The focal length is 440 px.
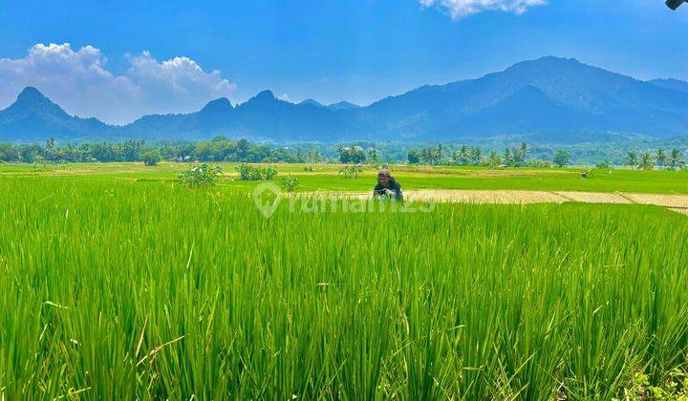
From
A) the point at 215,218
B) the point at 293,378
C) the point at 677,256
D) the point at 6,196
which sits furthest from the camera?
the point at 6,196

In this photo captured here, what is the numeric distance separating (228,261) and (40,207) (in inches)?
146

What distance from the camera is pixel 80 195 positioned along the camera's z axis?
20.8 feet

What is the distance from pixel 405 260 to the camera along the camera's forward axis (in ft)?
7.97

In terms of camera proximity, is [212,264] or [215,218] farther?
[215,218]

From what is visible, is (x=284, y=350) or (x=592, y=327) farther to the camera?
(x=592, y=327)

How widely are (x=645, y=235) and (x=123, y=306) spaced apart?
3843mm

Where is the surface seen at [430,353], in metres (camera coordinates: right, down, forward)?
(0.27, 0.47, 1.36)

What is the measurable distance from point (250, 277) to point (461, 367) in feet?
3.19

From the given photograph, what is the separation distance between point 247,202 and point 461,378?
4.85 m

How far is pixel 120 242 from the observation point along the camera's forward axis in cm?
279

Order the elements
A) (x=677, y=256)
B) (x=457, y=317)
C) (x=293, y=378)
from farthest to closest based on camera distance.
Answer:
(x=677, y=256), (x=457, y=317), (x=293, y=378)

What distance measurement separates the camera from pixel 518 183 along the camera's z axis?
156 feet

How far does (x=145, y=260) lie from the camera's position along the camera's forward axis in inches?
85.4

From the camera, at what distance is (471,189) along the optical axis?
124 feet

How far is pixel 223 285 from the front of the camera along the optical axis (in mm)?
1852

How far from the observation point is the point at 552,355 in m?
1.49

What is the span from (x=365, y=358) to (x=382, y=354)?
0.41 ft

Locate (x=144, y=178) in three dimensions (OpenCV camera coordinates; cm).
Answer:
(-2167, -244, 4803)

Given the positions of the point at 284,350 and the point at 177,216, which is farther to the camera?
the point at 177,216

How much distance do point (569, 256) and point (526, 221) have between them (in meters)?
1.76

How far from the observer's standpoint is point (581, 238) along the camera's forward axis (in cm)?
383

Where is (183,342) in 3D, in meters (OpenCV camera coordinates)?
(-0.51, 0.46, 1.42)
